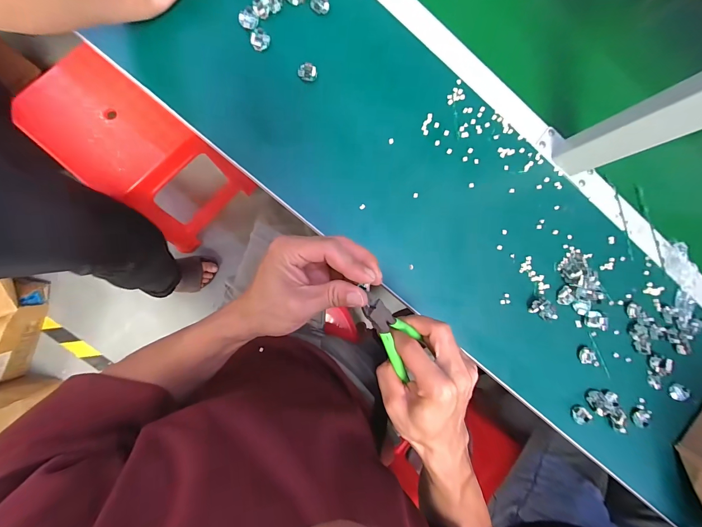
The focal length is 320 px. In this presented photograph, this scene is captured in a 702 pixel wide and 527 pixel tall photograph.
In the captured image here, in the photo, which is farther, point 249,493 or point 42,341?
point 42,341

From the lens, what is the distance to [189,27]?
39.4 cm

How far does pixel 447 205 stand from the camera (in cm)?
44.1

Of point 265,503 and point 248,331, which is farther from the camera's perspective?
point 248,331

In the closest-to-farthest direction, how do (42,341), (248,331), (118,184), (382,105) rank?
(248,331)
(382,105)
(118,184)
(42,341)

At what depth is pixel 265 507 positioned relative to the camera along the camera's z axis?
0.20m

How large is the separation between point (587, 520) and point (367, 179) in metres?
0.73

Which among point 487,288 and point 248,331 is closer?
point 248,331

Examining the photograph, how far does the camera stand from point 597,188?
47.6cm

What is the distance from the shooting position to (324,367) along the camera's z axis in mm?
476

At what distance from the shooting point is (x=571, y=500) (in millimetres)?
600

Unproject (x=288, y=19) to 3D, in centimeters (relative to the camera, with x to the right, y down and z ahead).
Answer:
(-8.1, -31.5, 40.7)

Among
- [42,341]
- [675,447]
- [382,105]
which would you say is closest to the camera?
[382,105]

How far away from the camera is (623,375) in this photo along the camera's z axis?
0.48 metres

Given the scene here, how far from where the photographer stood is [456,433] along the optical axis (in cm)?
30.5

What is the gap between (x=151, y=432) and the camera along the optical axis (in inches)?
8.90

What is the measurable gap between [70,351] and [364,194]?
1.05 meters

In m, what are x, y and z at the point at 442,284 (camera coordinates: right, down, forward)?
(0.129, 0.029, 0.448)

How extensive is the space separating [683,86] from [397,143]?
0.29 metres

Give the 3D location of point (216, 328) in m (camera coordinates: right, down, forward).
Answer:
(-0.127, 0.060, 0.296)

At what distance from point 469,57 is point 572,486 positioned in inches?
30.42

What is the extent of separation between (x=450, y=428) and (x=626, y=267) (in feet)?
1.30

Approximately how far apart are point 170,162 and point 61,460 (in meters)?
0.62
